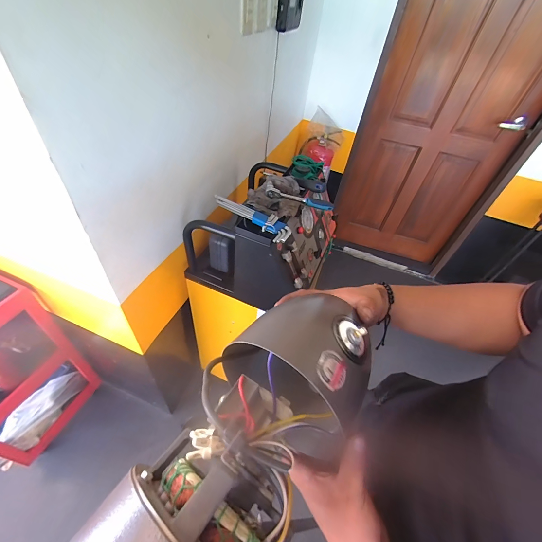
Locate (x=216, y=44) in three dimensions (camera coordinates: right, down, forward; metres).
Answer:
(-0.150, -0.621, 0.766)

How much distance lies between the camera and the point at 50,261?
2.302 feet

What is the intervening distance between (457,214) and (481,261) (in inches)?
12.90

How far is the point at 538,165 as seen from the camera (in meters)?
1.310

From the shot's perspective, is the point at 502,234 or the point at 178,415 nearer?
the point at 178,415

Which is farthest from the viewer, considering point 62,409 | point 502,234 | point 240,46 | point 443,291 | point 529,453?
point 502,234

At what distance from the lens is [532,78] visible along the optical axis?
56.89 inches

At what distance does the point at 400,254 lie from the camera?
1.986 metres

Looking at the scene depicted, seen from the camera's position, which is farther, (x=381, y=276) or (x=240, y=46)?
(x=381, y=276)

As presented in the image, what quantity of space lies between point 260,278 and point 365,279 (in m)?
1.505

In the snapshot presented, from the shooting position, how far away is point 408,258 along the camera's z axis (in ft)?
6.539

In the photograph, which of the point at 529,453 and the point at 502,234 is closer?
the point at 529,453

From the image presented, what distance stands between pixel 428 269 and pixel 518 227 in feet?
1.760

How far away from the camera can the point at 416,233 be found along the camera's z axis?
190.5 cm

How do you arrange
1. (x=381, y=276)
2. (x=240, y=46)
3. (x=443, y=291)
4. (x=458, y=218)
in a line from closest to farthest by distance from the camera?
(x=443, y=291) → (x=240, y=46) → (x=458, y=218) → (x=381, y=276)

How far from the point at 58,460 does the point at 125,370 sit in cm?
51.7

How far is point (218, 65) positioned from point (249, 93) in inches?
5.11

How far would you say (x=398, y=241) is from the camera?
6.445 feet

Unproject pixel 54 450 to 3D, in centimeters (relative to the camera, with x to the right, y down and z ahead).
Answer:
(-87.5, 72.6, 113.0)

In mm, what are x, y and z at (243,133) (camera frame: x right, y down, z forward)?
(-101, -516, 1049)

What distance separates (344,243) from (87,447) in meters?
1.826

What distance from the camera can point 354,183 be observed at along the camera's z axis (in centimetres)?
177.9

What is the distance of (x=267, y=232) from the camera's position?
641mm
